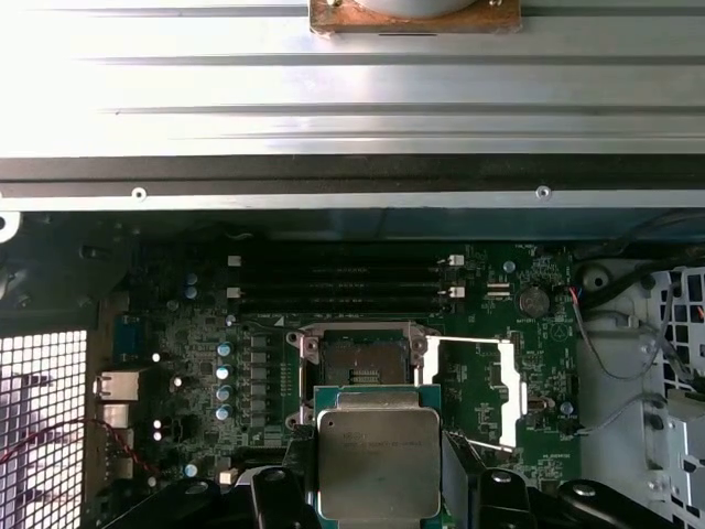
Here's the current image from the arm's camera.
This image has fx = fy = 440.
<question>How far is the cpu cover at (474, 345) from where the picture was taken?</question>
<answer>29 centimeters</answer>
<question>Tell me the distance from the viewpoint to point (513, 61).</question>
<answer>33 centimeters</answer>
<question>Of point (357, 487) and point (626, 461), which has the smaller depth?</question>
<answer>point (357, 487)</answer>
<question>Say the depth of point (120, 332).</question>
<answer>28 centimeters</answer>
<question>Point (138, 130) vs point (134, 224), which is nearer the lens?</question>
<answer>point (134, 224)</answer>
